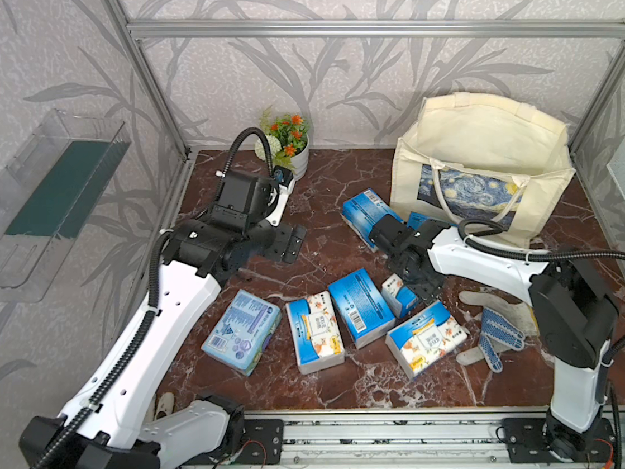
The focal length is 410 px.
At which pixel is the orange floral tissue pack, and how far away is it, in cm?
(421, 339), 80.1 cm
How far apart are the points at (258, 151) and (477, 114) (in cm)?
54.1
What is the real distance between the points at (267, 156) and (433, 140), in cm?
50.9
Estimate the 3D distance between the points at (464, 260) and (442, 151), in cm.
49.6
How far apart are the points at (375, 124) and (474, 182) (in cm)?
40.3
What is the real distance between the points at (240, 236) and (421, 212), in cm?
57.0
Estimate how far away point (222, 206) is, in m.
0.548
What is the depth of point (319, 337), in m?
0.804
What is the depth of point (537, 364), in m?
0.843
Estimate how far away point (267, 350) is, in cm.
85.5
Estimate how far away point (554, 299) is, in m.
0.482
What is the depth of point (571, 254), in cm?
51.6
